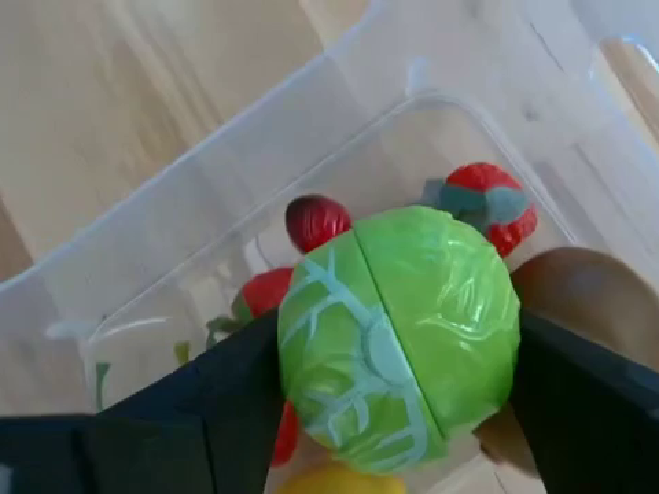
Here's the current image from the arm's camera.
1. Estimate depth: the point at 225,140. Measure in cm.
It's about 17.0cm away.
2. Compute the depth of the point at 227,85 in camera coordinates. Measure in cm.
17.2cm from the camera.
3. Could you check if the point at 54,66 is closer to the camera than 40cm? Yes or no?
yes
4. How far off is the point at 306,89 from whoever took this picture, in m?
The depth is 0.169m.
